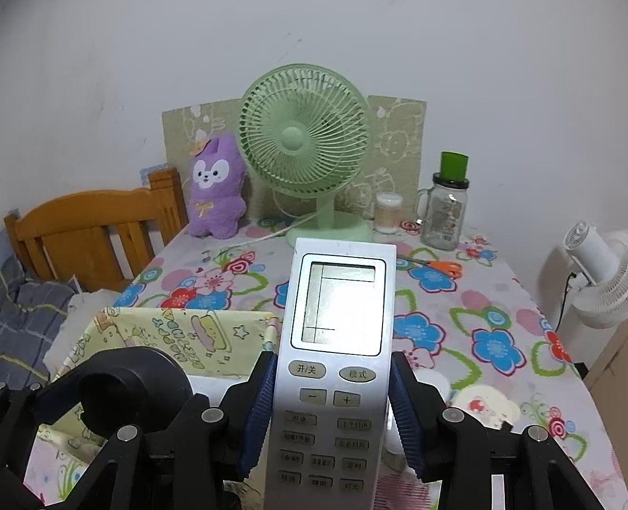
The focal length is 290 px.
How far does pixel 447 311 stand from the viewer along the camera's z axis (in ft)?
1.242

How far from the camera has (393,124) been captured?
56.7 cm

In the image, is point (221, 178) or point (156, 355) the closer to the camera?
point (156, 355)

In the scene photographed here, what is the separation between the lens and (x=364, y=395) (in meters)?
0.097

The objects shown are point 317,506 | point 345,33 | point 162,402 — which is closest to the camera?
point 317,506

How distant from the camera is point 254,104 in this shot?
0.398m

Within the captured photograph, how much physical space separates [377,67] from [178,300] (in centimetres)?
57.6

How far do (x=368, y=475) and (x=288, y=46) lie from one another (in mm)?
670

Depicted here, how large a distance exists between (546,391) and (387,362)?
1.002ft

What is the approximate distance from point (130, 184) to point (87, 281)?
1.379 feet

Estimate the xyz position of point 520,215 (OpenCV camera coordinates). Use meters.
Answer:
(0.530, -0.118, 0.618)

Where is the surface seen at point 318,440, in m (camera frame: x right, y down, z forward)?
(0.001, 0.068, 0.092)

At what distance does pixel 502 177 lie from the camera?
58.3cm

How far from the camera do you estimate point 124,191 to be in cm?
65.1

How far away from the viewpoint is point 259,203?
2.227ft

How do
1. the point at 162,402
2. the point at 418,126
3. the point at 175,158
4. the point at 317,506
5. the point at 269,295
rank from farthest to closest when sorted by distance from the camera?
the point at 175,158
the point at 418,126
the point at 269,295
the point at 162,402
the point at 317,506

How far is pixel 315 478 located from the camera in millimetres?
86

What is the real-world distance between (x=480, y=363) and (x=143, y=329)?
37.9 cm

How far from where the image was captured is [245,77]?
1.769 ft

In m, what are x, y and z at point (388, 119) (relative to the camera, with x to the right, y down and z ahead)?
(0.152, -0.292, 0.563)

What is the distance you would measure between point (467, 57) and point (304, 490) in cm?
72.4

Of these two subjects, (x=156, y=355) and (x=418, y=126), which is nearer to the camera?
(x=156, y=355)

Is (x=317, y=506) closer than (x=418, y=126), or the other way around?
(x=317, y=506)
